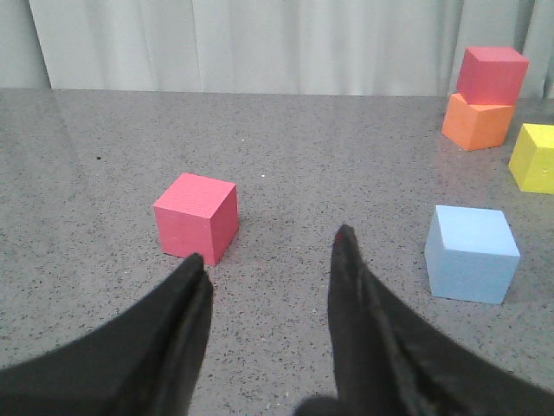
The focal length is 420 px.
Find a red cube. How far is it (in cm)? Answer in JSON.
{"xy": [196, 210], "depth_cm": 39.4}
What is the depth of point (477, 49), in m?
0.574
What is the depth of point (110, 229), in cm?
47.0
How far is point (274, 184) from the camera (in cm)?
53.6
